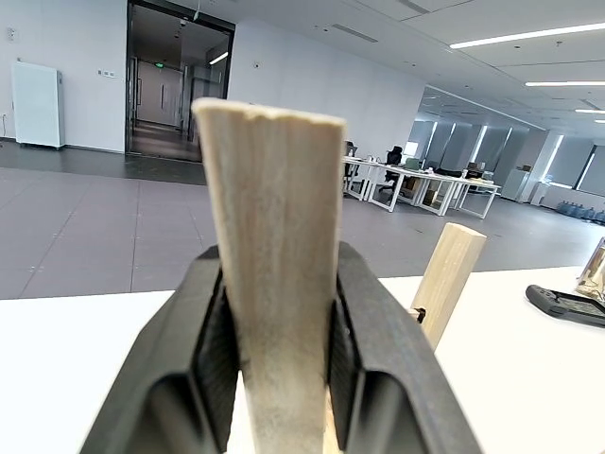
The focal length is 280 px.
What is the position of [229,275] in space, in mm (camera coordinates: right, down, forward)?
(-15, 9, 63)

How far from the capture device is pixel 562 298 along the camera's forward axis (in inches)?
28.69

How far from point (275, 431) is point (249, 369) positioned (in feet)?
0.081

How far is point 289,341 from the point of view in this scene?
69 millimetres

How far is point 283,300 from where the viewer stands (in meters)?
0.064

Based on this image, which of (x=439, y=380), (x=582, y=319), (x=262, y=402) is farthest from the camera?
(x=582, y=319)

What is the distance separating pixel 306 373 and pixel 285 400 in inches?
0.44

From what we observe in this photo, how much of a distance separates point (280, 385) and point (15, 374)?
0.387m

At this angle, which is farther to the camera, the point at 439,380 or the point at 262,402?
the point at 262,402

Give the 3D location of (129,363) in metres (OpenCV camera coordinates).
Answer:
(-0.031, 0.024, 0.054)

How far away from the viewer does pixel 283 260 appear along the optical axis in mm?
61

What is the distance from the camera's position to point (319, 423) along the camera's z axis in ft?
0.264

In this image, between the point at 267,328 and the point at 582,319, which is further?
the point at 582,319

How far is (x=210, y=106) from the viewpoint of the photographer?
0.053 m

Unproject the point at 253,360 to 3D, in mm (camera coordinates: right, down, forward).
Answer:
(-11, 31, 72)

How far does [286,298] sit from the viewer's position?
6.4 centimetres

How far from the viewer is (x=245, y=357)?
0.072m

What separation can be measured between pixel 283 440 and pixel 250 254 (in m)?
0.060

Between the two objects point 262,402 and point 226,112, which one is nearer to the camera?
point 226,112

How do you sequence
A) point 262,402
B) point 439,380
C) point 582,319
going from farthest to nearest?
point 582,319
point 262,402
point 439,380

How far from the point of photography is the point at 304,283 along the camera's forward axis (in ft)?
0.206

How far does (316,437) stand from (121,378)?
0.058 m

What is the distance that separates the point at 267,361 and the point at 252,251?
0.030 metres
